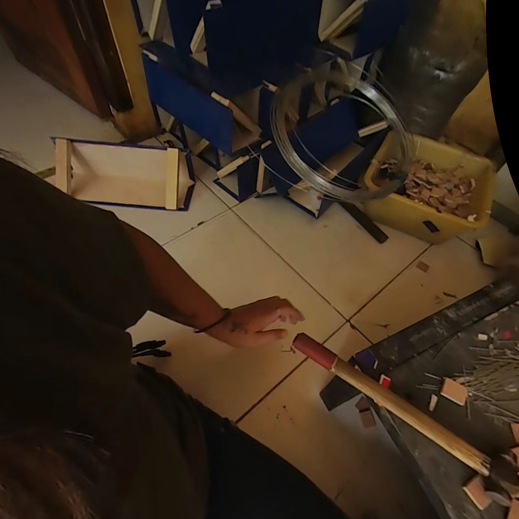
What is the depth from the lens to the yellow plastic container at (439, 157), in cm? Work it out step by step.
Opposite edges: (367, 169), (489, 217)
Physical span across the line of sight ≈ 33.3 cm
Span in the image = √((489 − 367)² + (217 − 169)²) = 131 px
Focal length ≈ 300 px
Distance from the camera = focal length × physical span ÷ span in the image = 300 × 33.3 ÷ 131 = 76.3 cm
